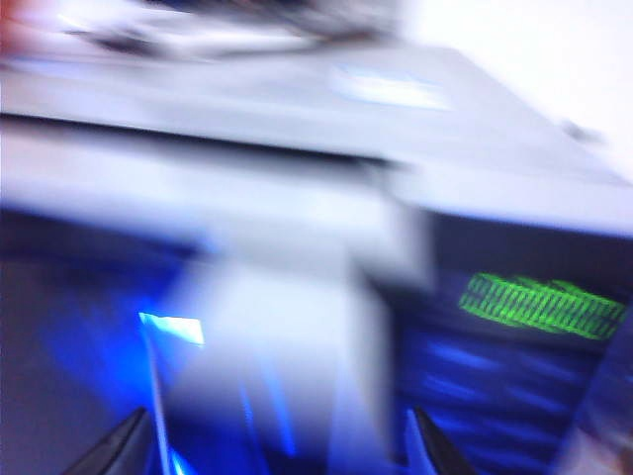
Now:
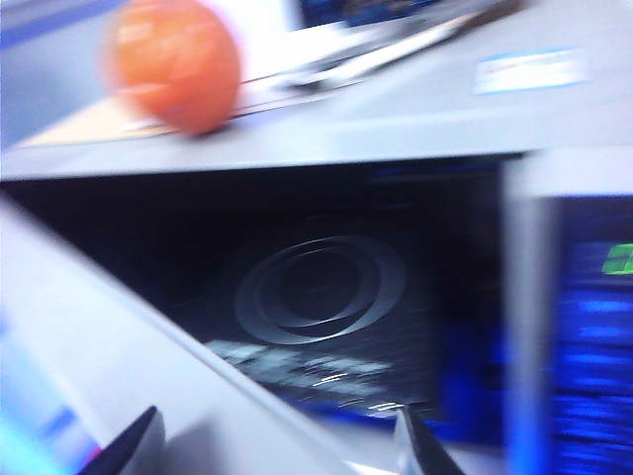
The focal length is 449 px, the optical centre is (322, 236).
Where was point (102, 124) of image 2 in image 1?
out of view
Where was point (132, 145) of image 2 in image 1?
out of view
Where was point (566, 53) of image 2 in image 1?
[420, 84]
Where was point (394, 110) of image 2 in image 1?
[237, 94]
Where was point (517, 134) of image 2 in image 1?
[379, 139]
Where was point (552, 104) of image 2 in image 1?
[412, 119]
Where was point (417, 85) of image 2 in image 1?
[268, 79]
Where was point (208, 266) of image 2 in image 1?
out of view
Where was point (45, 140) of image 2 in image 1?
out of view
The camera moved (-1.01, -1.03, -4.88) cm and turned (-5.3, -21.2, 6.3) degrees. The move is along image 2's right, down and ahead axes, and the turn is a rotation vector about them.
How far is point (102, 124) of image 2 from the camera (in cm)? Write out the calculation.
Same point in image 1: out of view, so can't triangulate
Depth by eye ≈ 31.6 cm
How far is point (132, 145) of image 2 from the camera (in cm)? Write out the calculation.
Same point in image 1: out of view, so can't triangulate
Depth by eye ≈ 27.0 cm
